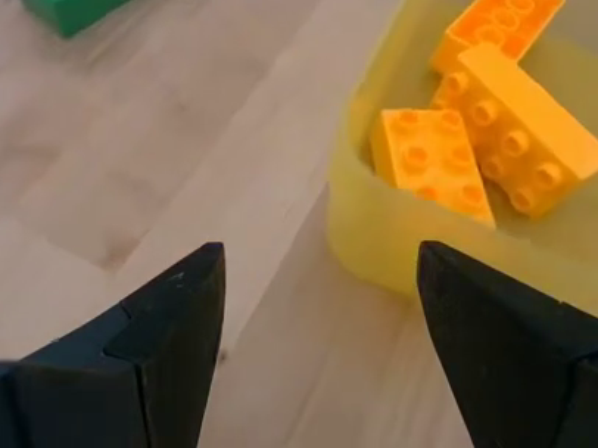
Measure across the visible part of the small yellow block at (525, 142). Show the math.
Actual span: about 6.1 cm
Edges: (454, 71), (572, 189)
Span in pixels = sqrt((572 - 454)^2 + (189 - 71)^2) = 167 px
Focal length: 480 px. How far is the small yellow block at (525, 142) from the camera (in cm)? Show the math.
Depth = focal length * actual span / span in pixels = 480 * 6.1 / 167 = 17.5 cm
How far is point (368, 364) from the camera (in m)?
0.152
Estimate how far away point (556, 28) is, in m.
0.245
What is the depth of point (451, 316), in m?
0.088
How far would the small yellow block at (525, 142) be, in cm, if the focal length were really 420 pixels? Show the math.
Depth = focal length * actual span / span in pixels = 420 * 6.1 / 167 = 15.3 cm
